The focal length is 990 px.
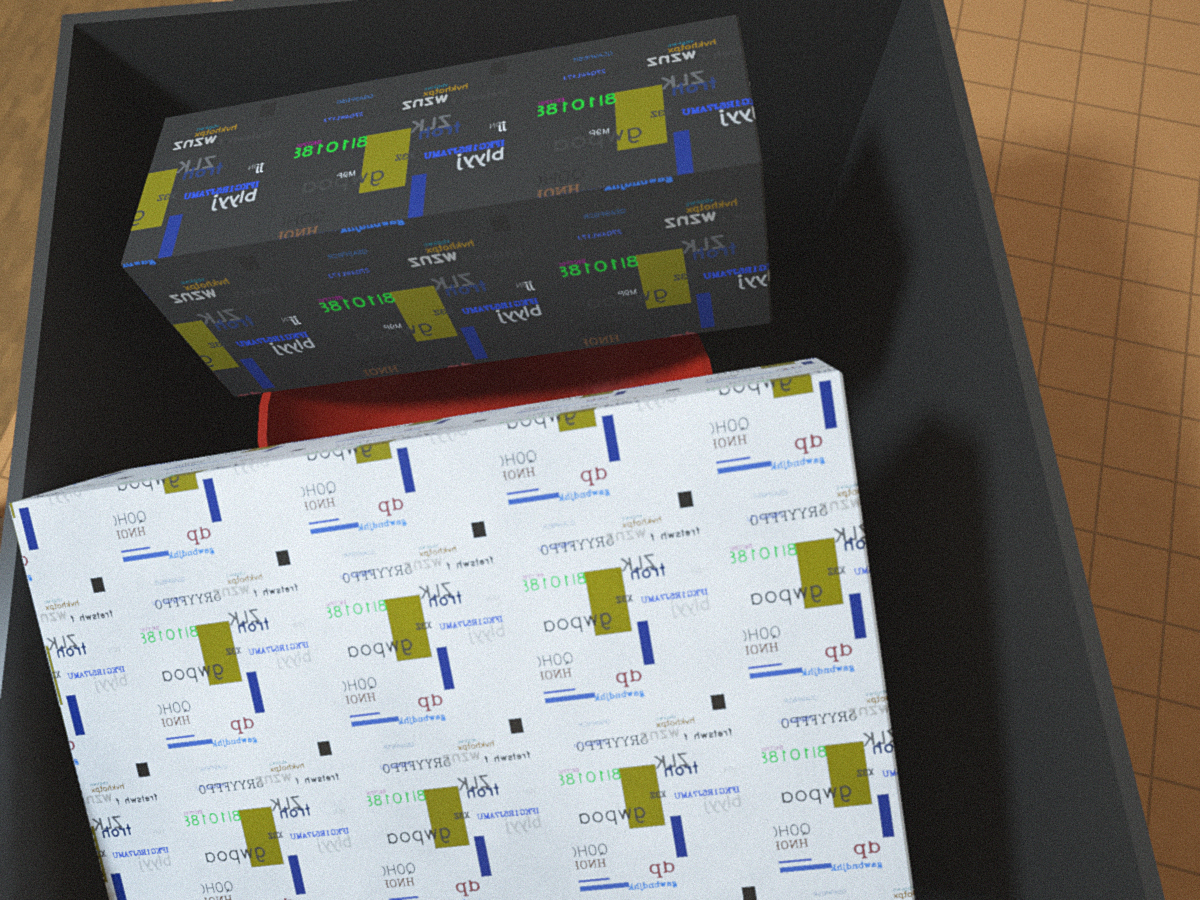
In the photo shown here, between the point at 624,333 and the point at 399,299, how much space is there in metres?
0.08

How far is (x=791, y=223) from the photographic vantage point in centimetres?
50.3

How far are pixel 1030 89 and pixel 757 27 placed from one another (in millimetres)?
299

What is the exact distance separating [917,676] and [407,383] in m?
0.24

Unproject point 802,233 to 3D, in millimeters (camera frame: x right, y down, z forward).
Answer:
(104, -112, 513)

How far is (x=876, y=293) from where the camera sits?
425mm

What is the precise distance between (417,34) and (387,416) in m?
0.14

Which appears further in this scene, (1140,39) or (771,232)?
(1140,39)

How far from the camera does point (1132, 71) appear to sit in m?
0.59

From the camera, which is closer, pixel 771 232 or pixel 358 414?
pixel 358 414

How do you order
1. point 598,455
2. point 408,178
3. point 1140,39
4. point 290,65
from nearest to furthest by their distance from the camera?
1. point 598,455
2. point 408,178
3. point 290,65
4. point 1140,39

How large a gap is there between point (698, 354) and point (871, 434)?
0.394 feet

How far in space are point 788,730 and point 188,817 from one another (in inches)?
6.66

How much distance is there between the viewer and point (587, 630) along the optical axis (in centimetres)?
25.9

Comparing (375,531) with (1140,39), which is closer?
(375,531)

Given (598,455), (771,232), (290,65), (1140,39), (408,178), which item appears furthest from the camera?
(1140,39)

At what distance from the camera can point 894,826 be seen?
25.8cm

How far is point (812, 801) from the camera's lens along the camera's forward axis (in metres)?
0.26

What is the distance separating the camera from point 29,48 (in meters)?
1.73

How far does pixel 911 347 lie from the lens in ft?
1.27

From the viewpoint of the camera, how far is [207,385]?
432 millimetres

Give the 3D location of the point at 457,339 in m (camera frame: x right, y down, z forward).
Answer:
(-0.049, -0.038, 0.340)

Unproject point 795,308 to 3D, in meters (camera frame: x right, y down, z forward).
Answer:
(0.106, -0.077, 0.540)
